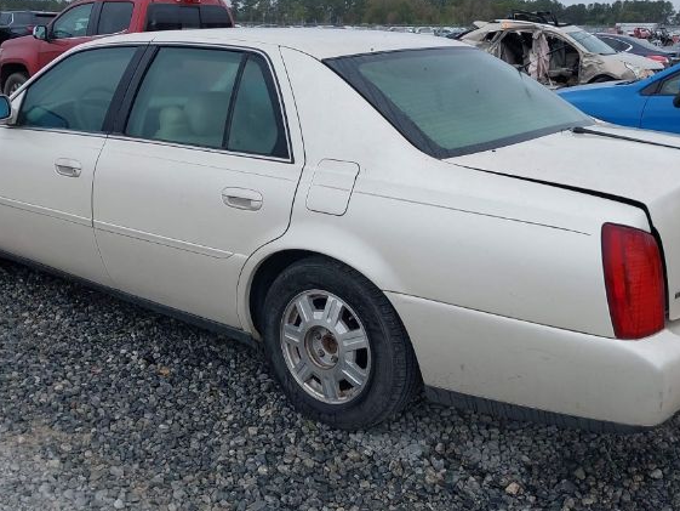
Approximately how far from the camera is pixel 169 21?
10870mm

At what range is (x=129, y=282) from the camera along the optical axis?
146 inches

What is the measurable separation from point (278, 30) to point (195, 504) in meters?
2.19

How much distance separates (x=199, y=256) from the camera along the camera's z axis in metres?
3.32

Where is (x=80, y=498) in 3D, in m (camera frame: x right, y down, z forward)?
(-0.88, 0.82, 2.73)

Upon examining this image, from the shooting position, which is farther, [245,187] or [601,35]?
[601,35]

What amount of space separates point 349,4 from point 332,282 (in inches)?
1820

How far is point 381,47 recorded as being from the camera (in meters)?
3.49

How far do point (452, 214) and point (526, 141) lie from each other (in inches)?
28.4

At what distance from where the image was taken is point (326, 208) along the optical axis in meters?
2.92

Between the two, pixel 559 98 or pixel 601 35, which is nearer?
pixel 559 98

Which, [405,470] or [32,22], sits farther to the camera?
[32,22]

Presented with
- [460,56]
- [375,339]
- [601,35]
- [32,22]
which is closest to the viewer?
[375,339]

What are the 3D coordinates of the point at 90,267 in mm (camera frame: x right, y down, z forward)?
(-1203, 58, 3876)

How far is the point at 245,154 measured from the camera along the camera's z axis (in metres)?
3.24

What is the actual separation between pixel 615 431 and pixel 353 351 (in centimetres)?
94

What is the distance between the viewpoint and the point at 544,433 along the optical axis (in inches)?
124

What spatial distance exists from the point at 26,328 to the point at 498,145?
251 cm

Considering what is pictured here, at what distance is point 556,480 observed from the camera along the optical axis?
2.87 metres

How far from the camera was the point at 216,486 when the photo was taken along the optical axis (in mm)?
2814

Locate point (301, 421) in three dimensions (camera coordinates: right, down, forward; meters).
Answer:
(-0.16, 0.66, 3.24)

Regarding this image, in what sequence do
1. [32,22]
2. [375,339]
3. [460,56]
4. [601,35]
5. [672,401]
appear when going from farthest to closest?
1. [32,22]
2. [601,35]
3. [460,56]
4. [375,339]
5. [672,401]

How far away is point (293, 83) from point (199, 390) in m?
1.36
